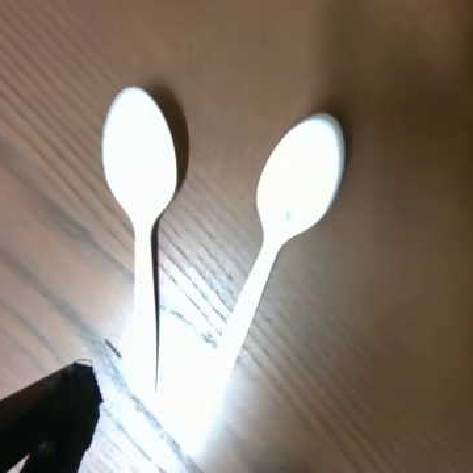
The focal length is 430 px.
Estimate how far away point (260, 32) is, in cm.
21.4
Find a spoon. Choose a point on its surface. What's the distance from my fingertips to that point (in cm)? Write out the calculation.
Where the fingertips would meet: at (289, 389), depth ≈ 9.5 cm
Spoon: at (139, 157), depth ≈ 21.9 cm
Forward = object depth - fingertip depth = 21.9 - 9.5 = 12.4 cm
Right of the fingertips ≈ -7.8 cm
Down from the fingertips ≈ -7.5 cm
Straight-line distance = sqrt(forward^2 + right^2 + down^2) = sqrt(12.4^2 + (-7.8)^2 + (-7.5)^2) = 16.5 cm
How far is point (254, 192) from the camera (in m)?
0.228
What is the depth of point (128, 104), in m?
0.210
